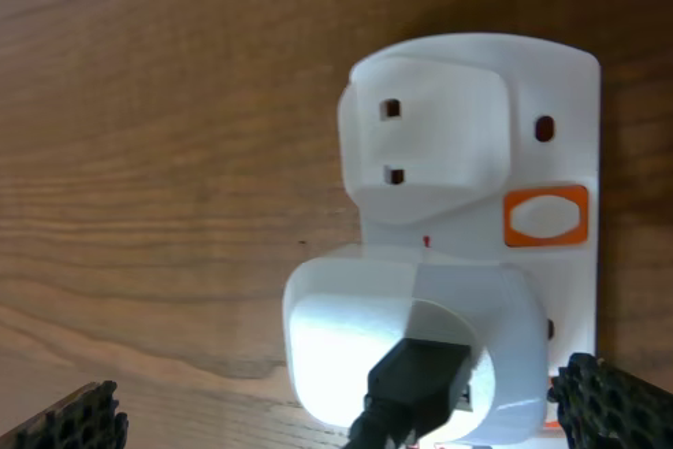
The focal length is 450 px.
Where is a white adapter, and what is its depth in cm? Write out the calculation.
Location: (468, 107)
Edge pixels: (315, 259), (595, 266)
Apparent span = √((595 - 315)² + (266 - 259)²) = 280 px
True span ≈ 7.6 cm
Distance from the camera = focal length × true span / apparent span = 450 × 7.6 / 280 = 12.2 cm
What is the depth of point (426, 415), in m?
0.077
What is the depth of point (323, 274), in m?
0.116
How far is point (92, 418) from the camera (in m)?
0.083
